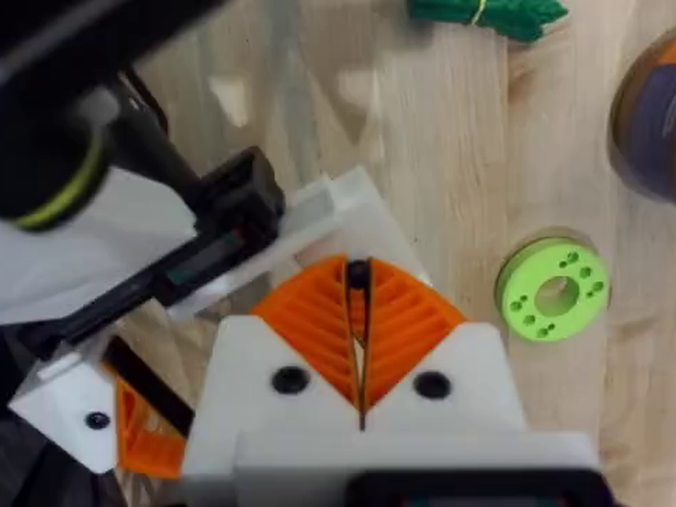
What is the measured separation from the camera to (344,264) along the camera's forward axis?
7.37 inches

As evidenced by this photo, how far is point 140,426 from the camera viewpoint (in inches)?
9.58

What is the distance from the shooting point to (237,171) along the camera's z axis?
199 millimetres

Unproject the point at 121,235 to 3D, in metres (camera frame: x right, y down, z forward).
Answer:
(-0.060, -0.005, 0.144)

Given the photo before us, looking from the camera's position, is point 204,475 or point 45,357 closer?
point 204,475

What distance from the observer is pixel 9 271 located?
124 mm

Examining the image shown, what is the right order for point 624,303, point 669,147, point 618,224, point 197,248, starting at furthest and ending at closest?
point 624,303
point 618,224
point 669,147
point 197,248

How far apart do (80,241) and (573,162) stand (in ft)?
1.182

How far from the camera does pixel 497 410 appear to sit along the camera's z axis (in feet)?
0.432

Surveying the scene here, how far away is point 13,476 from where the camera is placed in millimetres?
1537

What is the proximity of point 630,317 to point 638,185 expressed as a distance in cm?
12.4

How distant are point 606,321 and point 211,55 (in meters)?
0.388

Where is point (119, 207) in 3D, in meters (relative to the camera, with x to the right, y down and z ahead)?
(-0.058, -0.012, 0.139)

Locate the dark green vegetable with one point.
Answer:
[486,11]

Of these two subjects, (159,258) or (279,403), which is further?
(159,258)

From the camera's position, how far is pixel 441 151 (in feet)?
1.227

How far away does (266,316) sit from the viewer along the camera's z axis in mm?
166

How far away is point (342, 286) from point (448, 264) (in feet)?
0.818
